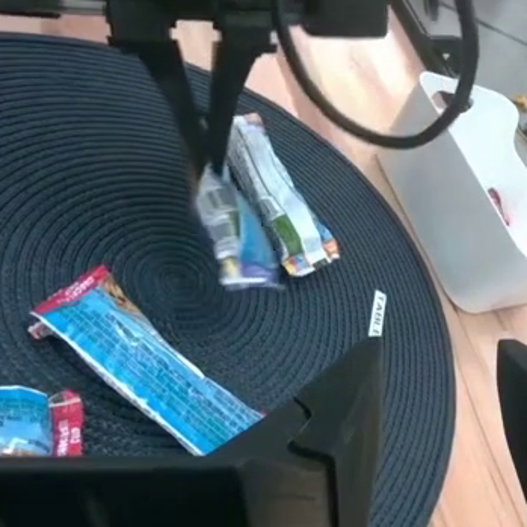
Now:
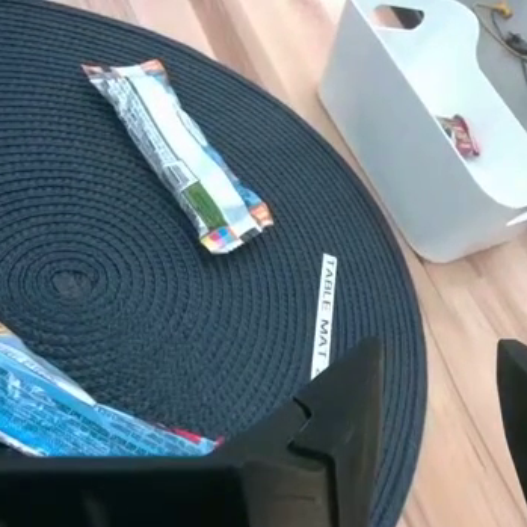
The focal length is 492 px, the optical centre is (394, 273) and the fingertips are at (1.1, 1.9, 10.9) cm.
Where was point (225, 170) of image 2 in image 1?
[307, 208]
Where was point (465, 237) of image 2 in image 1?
[496, 292]
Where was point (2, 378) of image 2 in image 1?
[136, 345]
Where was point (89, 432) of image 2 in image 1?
[196, 401]
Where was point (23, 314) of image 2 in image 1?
[141, 302]
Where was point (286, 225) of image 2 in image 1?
[346, 262]
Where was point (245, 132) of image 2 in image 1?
[319, 180]
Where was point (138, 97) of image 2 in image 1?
[242, 141]
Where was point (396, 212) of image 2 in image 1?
[437, 265]
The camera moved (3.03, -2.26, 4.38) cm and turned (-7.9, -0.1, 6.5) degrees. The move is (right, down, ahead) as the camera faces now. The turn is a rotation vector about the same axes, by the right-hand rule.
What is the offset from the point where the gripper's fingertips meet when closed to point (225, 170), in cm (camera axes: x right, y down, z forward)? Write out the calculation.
Match in image 1: (307, 208)
Lens distortion: small
Corrected for the turn = (307, 208) rotated by (7.9, 0.1, -6.5) degrees = (295, 148)
Parallax in x = 295 − 225 = 70 px
Pixels from centre = 295 − 394 = -99 px
Depth = (focal length × move right − pixels from centre × move ahead) ÷ parallax = (492 × 3.03 − (-99) × 4.38) ÷ 70 = (1490.76 − (-433.62)) ÷ 70 = 1924.38 ÷ 70 = 27.5 cm
Right of the camera = (x − centre x) × depth ÷ focal length = (225 − 394) × 27.5 ÷ 492 = -9.4 cm
Down from the camera = (y − centre y) × depth ÷ focal length = (170 − 273) × 27.5 ÷ 492 = -5.8 cm
From the fingertips = (right, down, depth) − fingertips = (-9.4, -5.8, 27.5) − (1.1, 1.9, 10.9) = (-10.5, -7.7, 16.6) cm
Between the fingers? no
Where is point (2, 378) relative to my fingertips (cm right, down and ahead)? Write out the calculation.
Match in image 1: (136, 345)
Lens distortion: small
Corrected for the turn = (136, 345) rotated by (7.9, 0.1, -6.5) degrees = (147, 305)
Parallax in x = 147 − 2 = 145 px
Pixels from centre = 147 − 394 = -247 px
Depth = (focal length × move right − pixels from centre × move ahead) ÷ parallax = (492 × 3.03 − (-247) × 4.38) ÷ 145 = (1490.76 − (-1081.86)) ÷ 145 = 2572.62 ÷ 145 = 17.7 cm
Right of the camera ≈ -14.3 cm
Down from the camera ≈ 3.8 cm
From the fingertips = (right, down, depth) − fingertips = (-14.3, 3.8, 17.7) − (1.1, 1.9, 10.9) = (-15.4, 1.9, 6.8) cm
Between the fingers? no
